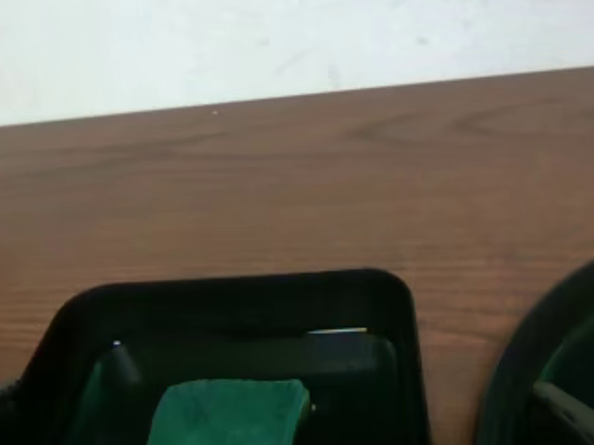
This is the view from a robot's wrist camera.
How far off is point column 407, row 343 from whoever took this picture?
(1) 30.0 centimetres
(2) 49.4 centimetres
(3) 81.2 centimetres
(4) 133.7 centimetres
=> 1
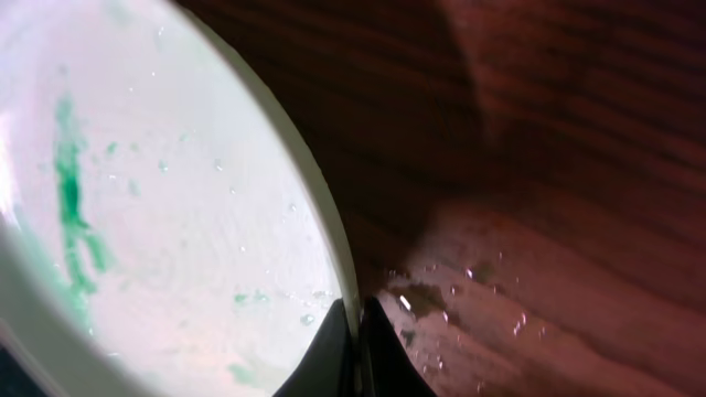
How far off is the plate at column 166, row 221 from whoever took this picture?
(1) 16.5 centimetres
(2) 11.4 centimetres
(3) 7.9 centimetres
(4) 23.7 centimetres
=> 2
